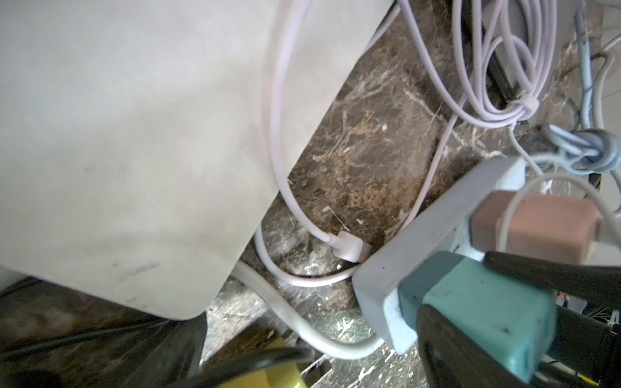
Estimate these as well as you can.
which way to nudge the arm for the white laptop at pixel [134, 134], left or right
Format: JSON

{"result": "left"}

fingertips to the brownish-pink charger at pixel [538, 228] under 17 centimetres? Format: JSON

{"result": true}

